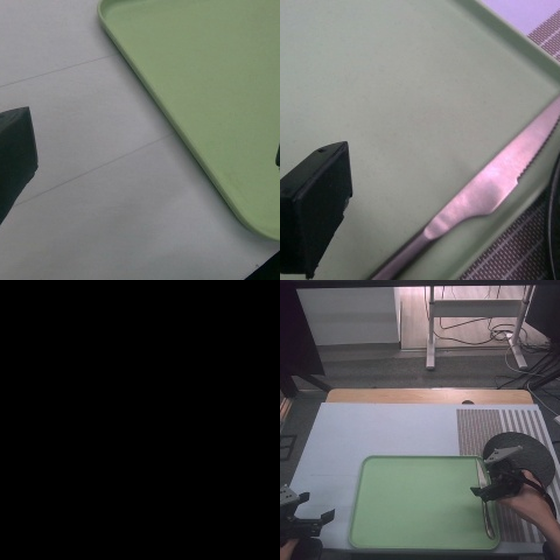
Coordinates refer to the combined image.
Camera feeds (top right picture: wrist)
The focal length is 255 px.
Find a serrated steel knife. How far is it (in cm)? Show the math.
Position in the image: (498, 175)
Endpoints: (468, 182), (495, 210)
Size in pixels = √((495 − 468)² + (210 − 182)²) = 39 px
True size ≈ 2.2 cm
Distance from the camera = focal length × true size / size in pixels = 255 × 2.2 / 39 = 14.4 cm
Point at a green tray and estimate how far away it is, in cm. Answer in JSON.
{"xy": [328, 70], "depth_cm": 18.4}
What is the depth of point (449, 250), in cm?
14.2
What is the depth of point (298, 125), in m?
0.171
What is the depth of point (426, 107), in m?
0.171
